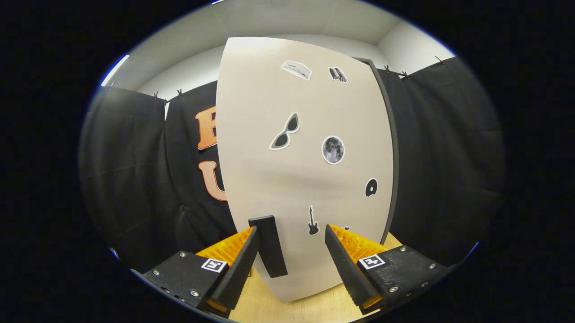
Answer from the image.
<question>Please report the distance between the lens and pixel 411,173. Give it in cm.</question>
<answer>About 73.4cm</answer>
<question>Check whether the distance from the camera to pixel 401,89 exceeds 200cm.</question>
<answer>No</answer>
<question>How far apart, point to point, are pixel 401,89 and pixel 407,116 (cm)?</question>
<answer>About 25.1cm</answer>
